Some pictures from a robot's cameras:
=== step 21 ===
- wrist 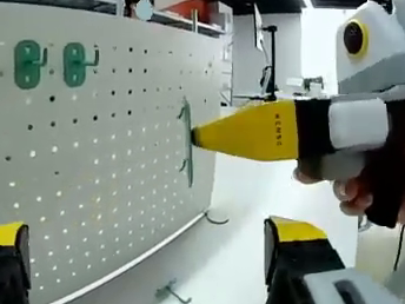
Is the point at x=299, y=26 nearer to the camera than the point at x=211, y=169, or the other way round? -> the point at x=211, y=169
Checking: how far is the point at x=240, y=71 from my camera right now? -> 5.23 metres
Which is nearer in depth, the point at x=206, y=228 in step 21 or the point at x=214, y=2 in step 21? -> the point at x=206, y=228 in step 21
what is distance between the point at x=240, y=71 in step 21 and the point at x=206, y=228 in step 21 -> 5.15 metres
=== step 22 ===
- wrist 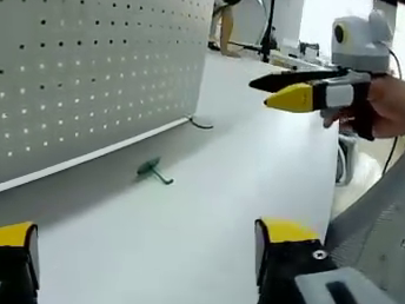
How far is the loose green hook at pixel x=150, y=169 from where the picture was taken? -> 0.37 metres
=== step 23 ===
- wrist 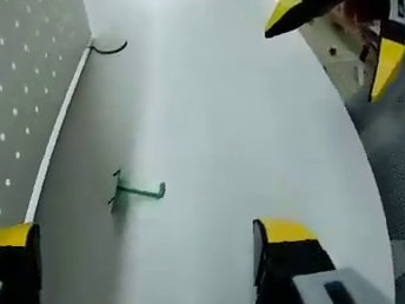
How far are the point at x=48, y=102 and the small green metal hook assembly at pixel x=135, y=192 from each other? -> 0.13 metres
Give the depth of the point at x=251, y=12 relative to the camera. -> 0.42 metres
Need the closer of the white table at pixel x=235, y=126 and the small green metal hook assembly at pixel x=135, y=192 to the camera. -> the small green metal hook assembly
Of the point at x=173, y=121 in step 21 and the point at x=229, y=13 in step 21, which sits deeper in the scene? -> the point at x=229, y=13 in step 21
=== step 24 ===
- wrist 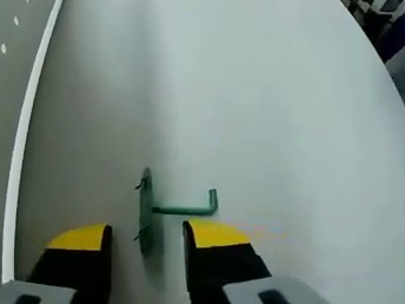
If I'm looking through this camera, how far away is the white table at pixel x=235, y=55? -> 0.19 metres
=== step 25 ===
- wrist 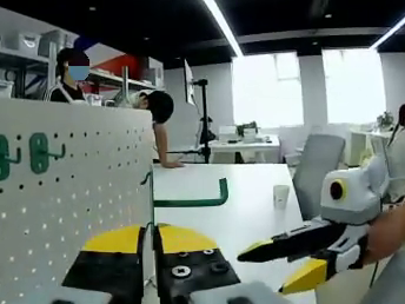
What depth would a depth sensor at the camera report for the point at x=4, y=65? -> 2.04 metres
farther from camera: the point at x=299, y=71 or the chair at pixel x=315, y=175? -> the point at x=299, y=71
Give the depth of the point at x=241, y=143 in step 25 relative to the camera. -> 3.86 metres
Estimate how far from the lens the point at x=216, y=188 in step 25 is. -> 1.32 metres
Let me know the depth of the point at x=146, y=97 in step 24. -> 0.16 metres
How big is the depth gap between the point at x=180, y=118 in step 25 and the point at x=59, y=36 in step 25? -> 3.23 metres
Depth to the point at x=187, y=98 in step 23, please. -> 0.28 metres
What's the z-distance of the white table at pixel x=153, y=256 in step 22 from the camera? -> 0.24 metres
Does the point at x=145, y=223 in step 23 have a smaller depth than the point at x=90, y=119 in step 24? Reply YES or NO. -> NO
